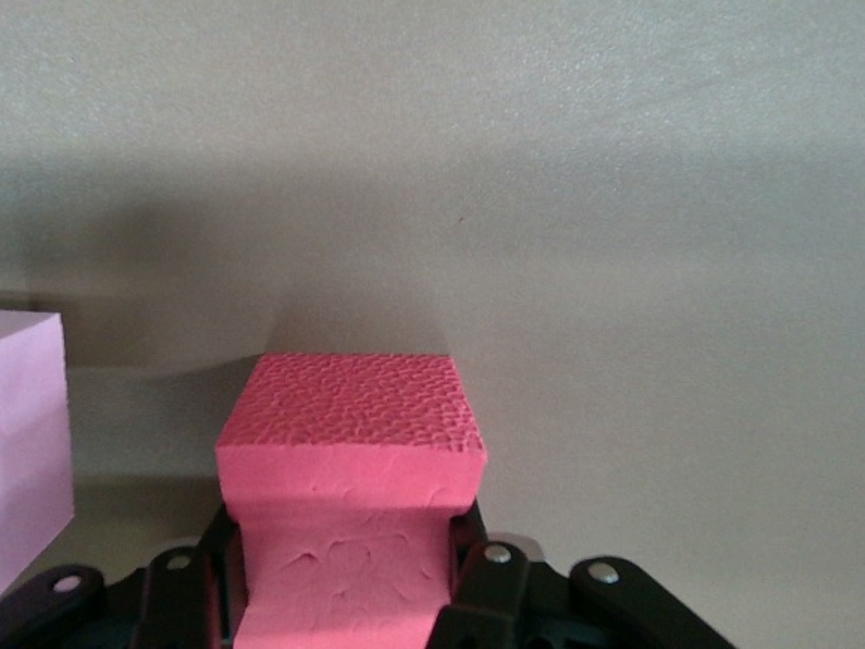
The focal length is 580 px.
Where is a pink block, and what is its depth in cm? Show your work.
Location: (351, 455)
Endpoints: (226, 501), (471, 501)
Span in pixels = 471 - 226 = 245 px
Physical span: about 5.3 cm
Distance from the camera = focal length * physical span / span in pixels = 580 * 5.3 / 245 = 12.5 cm
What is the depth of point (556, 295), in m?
0.181
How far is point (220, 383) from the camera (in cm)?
18.3
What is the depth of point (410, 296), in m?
0.179
